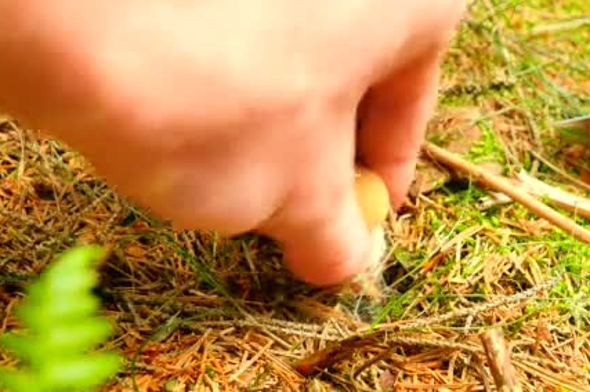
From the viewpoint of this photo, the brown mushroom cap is 41.3 cm away.
